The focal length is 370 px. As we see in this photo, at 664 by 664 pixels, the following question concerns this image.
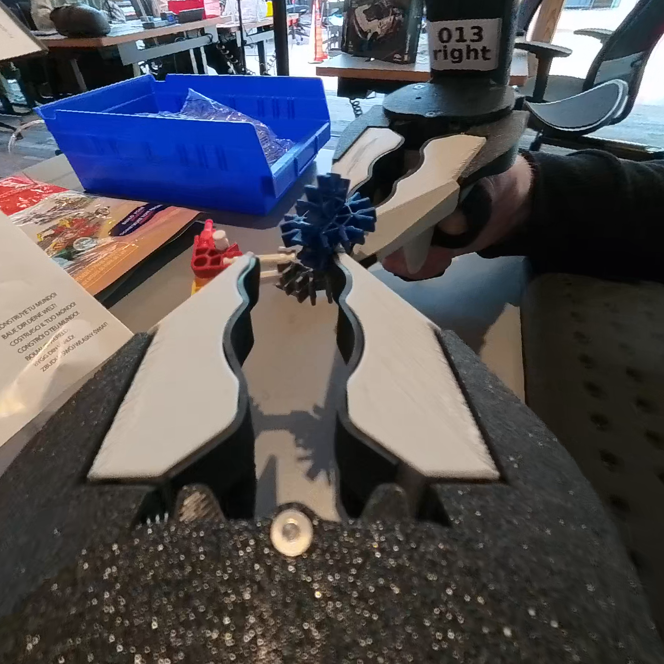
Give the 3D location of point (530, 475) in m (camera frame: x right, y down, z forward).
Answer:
(0.032, 0.023, 0.068)

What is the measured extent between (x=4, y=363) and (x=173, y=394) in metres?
0.100

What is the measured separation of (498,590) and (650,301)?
31.5 cm

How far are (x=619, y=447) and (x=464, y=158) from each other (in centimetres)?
16.0

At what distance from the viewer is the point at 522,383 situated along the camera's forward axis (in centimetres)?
25.4

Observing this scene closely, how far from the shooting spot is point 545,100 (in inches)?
61.53

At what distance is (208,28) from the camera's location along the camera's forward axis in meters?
2.168

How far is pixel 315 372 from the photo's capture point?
25.4 cm

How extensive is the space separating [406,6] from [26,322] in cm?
167.6

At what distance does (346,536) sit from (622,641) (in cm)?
3.4

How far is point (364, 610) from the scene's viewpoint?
0.158 feet

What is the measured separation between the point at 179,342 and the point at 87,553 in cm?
4.5

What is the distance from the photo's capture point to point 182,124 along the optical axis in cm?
33.5

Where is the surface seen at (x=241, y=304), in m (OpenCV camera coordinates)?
(-0.026, -0.008, 0.101)

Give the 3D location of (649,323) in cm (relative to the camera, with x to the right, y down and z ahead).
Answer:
(20.7, -0.8, 26.8)

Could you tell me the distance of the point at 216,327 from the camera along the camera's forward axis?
93 mm

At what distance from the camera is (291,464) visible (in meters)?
0.209

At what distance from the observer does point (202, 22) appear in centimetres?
203.6
